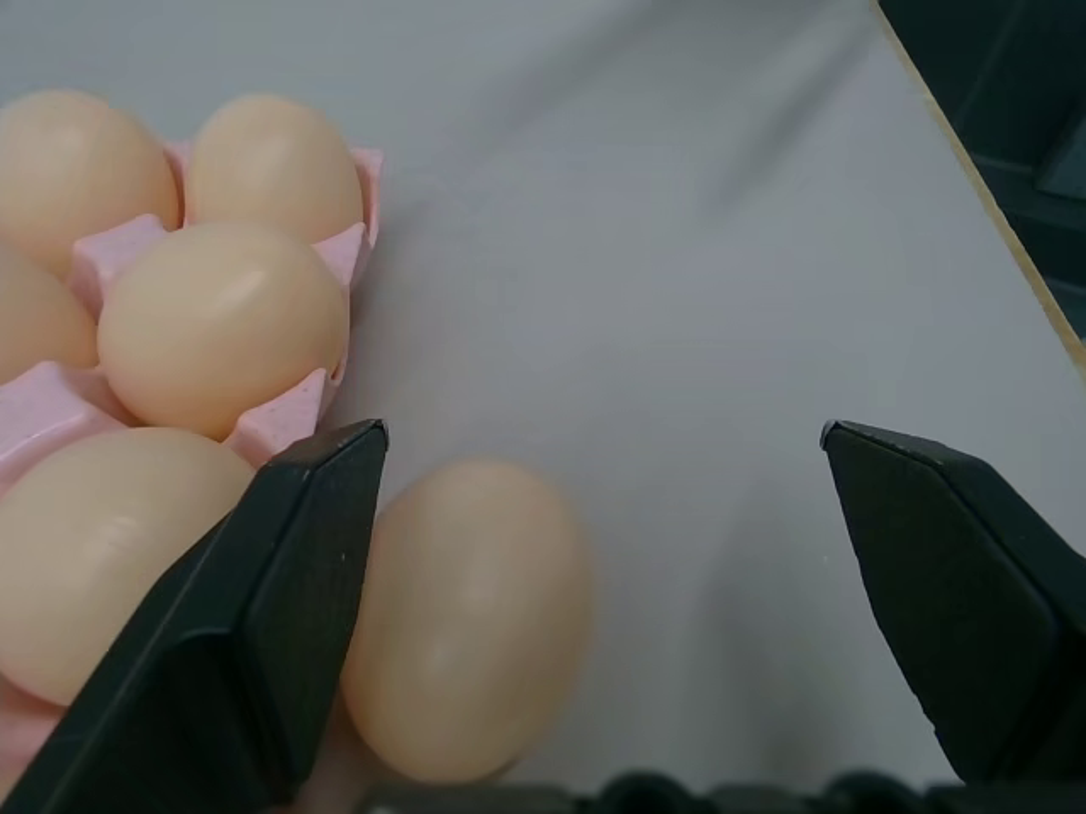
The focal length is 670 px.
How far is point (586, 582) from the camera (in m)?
0.095
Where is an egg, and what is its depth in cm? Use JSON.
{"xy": [472, 626], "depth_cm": 8.0}
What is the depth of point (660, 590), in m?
0.110
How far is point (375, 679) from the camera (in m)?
0.082
